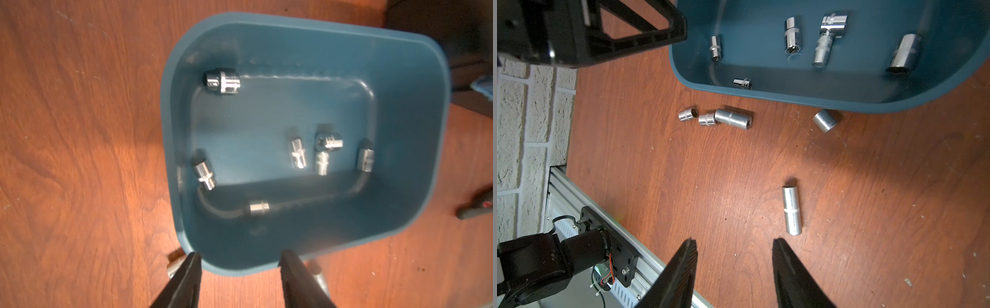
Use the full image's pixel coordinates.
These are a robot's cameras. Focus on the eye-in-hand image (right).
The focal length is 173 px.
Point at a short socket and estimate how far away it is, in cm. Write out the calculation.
Pixel: (824, 120)
Endpoints: (817, 112), (831, 128)
Size in the image = sqrt((831 - 817)**2 + (128 - 112)**2) = 21 px
True size ~ 2.0 cm
Depth = focal length * true size / size in the image = 173 * 2.0 / 21 = 16.5 cm
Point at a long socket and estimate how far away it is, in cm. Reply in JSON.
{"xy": [792, 210], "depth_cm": 18.5}
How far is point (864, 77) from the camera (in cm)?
16.4
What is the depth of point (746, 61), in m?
0.22
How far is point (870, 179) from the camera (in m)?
0.17
